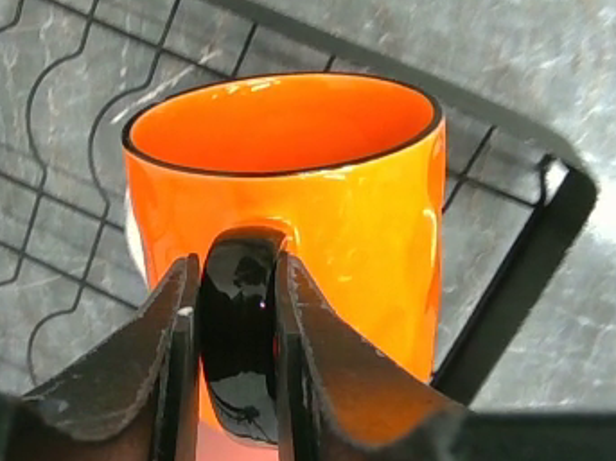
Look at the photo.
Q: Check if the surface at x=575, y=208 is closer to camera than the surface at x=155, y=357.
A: no
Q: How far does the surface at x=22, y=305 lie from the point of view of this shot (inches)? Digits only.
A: 14.9
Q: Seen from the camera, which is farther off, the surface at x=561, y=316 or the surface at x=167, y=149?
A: surface at x=561, y=316
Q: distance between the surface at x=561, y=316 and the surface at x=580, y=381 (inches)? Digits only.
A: 1.4
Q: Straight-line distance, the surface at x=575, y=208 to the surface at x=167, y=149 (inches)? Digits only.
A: 5.7
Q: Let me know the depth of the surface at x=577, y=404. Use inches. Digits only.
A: 13.8
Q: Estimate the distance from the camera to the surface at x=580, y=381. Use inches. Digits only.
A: 13.7
